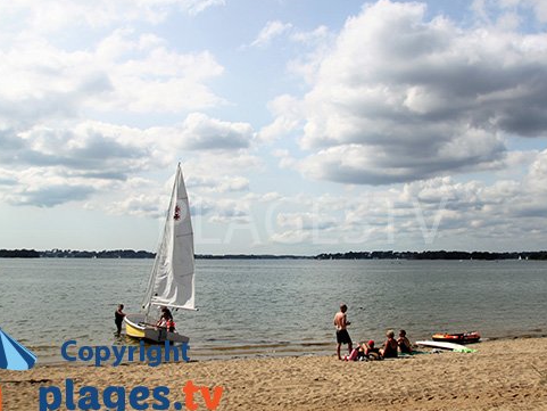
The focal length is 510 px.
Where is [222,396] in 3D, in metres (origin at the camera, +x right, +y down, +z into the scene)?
(-1.30, 4.86, 12.90)

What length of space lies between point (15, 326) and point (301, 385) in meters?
24.2

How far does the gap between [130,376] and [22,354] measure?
569cm

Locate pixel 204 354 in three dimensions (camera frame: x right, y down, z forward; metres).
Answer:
(-2.98, 6.42, 21.83)

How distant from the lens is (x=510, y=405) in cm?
1139

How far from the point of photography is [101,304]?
147 ft

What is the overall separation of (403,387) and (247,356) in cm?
903

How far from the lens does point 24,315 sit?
119ft

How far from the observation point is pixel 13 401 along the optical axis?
1253 centimetres

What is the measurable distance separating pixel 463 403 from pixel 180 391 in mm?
7168

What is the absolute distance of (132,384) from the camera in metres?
14.4

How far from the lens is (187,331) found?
2880 cm

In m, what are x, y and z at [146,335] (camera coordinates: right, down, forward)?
(-5.53, 5.65, 22.08)

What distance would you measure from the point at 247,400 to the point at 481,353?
36.5 feet

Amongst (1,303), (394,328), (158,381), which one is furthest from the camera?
(1,303)

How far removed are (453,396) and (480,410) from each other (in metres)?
1.42

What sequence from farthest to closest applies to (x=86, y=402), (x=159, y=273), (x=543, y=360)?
(x=159, y=273) → (x=543, y=360) → (x=86, y=402)

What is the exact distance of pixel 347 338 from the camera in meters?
17.8

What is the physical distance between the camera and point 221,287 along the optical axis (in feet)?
239

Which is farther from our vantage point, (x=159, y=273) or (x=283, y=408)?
(x=159, y=273)

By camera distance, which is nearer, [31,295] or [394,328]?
[394,328]

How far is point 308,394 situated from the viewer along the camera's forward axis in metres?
12.9

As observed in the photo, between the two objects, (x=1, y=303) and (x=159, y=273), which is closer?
(x=159, y=273)
